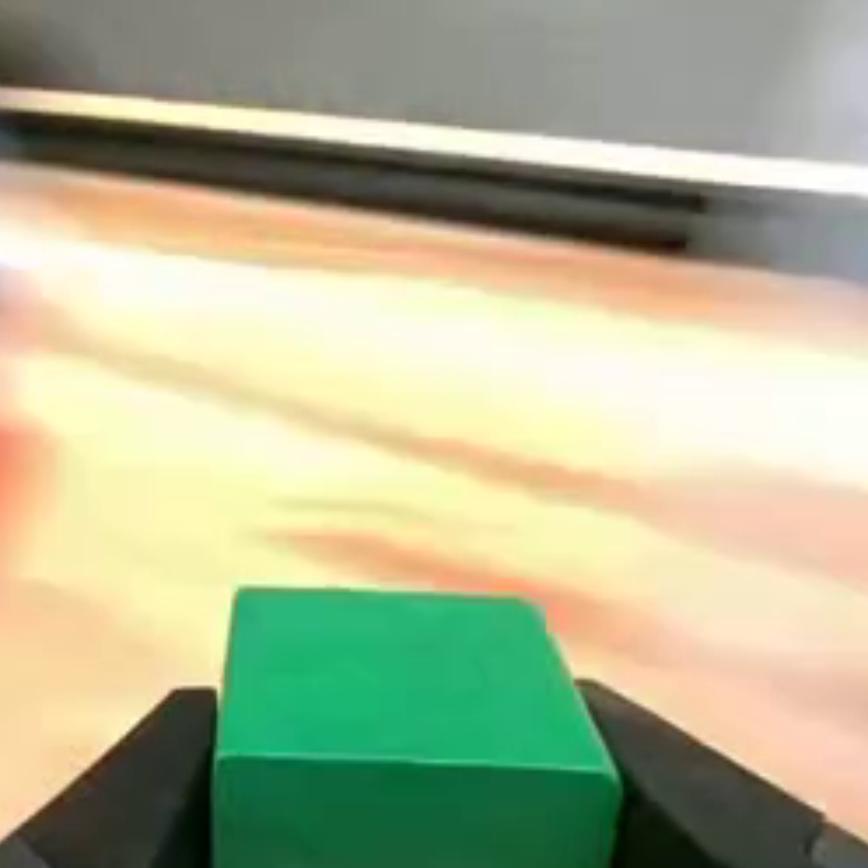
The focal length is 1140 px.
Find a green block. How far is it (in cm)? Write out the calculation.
Pixel: (418, 792)
Edges: (215, 825), (610, 842)
Size in the image = sqrt((610 - 215)^2 + (842 - 825)^2) = 395 px
True size ≈ 2.9 cm
Depth = focal length * true size / size in the image = 1140 * 2.9 / 395 = 8.4 cm
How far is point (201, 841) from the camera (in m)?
0.085
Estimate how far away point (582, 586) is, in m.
0.367
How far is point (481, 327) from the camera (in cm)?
42.0
